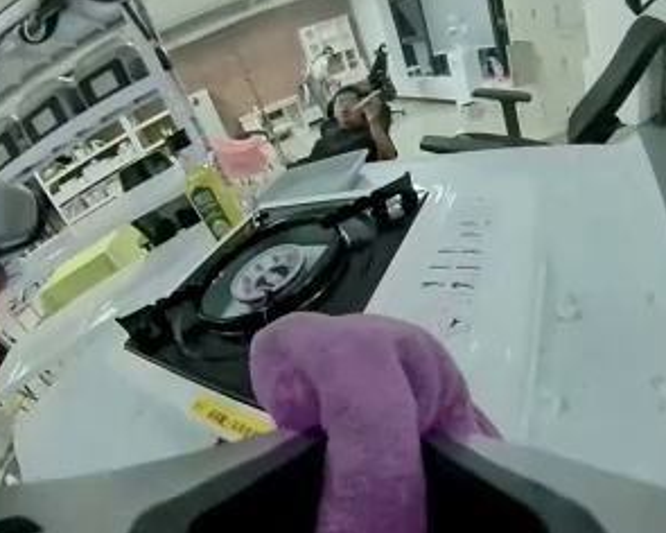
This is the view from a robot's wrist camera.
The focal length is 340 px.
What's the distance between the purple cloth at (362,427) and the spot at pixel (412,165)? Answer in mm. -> 531 millimeters
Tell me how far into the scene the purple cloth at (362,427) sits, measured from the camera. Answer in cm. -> Estimated at 8.1 centimeters.
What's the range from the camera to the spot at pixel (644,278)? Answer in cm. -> It's 20.5 centimeters away.
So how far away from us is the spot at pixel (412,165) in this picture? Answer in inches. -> That's 21.7 inches.
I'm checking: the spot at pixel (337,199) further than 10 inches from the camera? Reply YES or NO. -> YES
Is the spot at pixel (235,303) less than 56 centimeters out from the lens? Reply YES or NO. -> YES
